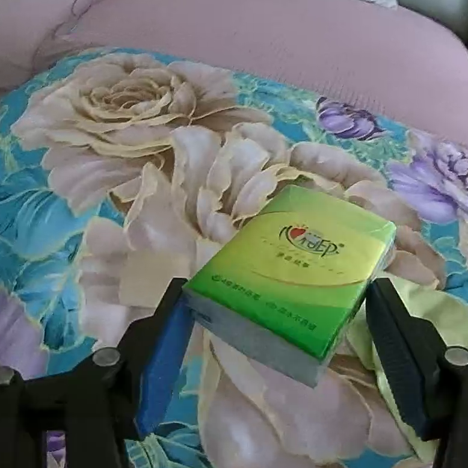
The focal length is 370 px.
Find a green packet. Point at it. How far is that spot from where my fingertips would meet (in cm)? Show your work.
Where the fingertips would meet: pixel (277, 288), depth ≈ 13.1 cm
Green packet: pixel (284, 289), depth ≈ 10.1 cm
Forward = object depth - fingertip depth = 10.1 - 13.1 = -3.0 cm
Right of the fingertips ≈ 0.2 cm
Down from the fingertips ≈ -0.8 cm
Distance = sqrt(forward^2 + right^2 + down^2) = sqrt((-3.0)^2 + 0.2^2 + (-0.8)^2) = 3.1 cm
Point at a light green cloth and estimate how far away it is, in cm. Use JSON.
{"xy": [454, 319], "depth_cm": 21.4}
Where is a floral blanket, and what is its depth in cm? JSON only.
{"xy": [120, 154], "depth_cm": 28.2}
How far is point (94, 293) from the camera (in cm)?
20.6
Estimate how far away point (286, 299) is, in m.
0.098
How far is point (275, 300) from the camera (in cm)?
9.8
